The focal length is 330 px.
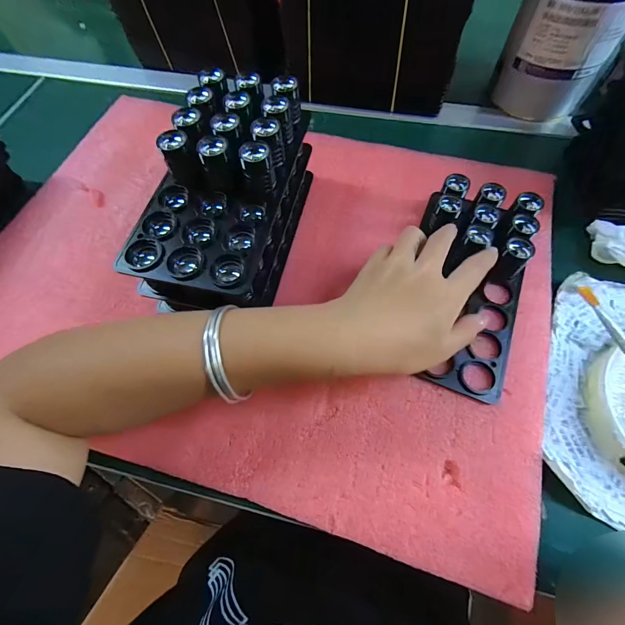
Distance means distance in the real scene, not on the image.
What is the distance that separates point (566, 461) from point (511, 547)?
0.07m

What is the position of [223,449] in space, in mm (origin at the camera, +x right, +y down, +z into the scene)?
(-66, 102, 244)

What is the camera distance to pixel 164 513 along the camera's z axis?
629 mm

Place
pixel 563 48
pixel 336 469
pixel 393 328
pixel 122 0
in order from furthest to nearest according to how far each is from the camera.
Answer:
pixel 122 0 > pixel 563 48 > pixel 336 469 > pixel 393 328

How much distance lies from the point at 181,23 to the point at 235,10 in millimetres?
96

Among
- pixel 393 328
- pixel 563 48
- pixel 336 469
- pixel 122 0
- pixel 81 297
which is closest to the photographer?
pixel 393 328

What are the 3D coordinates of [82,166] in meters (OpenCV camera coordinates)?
(-0.258, -0.164, 0.369)

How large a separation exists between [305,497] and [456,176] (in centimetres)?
29.9

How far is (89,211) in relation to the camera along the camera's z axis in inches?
13.43

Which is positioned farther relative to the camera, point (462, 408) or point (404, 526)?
point (462, 408)

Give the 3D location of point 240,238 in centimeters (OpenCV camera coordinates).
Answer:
(-5.3, -5.4, 24.0)

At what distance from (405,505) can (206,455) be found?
14.5cm

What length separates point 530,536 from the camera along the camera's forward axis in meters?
0.21

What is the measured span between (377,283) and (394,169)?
203 mm

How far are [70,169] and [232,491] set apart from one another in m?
0.38

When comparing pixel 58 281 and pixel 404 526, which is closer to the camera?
pixel 404 526

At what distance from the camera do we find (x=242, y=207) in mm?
251

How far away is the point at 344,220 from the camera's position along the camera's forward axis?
0.33 m

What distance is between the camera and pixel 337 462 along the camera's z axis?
236mm

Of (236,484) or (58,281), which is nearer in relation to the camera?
(236,484)

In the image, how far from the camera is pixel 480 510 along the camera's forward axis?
22.1 cm

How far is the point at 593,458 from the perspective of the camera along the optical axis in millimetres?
238

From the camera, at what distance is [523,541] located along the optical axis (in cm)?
21.2
